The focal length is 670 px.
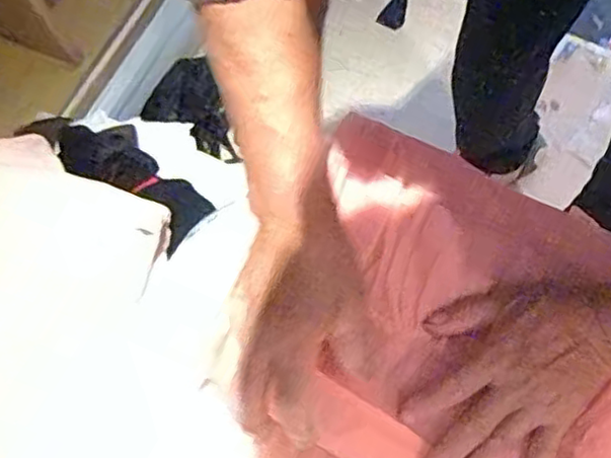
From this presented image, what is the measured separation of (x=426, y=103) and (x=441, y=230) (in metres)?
0.72

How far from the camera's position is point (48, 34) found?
3.678 feet

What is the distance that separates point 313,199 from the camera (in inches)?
17.00

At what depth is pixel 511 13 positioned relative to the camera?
72.5cm

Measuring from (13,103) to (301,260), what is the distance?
0.81m

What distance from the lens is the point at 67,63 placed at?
115.5 cm

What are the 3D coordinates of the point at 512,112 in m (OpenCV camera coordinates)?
(0.258, -0.143, 0.810)

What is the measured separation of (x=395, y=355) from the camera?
1.615ft

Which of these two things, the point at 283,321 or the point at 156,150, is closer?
the point at 283,321

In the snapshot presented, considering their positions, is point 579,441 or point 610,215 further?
point 610,215

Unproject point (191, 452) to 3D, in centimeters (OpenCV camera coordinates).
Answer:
(-12.8, 25.6, 76.5)

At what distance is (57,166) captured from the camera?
83.2 cm

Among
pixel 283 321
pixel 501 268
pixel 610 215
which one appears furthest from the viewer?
pixel 610 215

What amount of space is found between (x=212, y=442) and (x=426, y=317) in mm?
387

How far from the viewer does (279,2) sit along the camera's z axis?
0.39 meters

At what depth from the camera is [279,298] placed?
0.43m

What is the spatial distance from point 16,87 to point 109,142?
0.29 meters

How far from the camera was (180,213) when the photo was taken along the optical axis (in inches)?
34.19

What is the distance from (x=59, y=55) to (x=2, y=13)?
0.10m

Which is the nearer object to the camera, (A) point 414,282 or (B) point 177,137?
(A) point 414,282

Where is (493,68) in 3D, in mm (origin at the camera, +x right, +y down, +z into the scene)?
(223, -188, 772)

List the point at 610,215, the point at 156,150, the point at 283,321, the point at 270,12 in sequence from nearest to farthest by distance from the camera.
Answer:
the point at 270,12
the point at 283,321
the point at 610,215
the point at 156,150

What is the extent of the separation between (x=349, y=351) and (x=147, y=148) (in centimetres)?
55.5
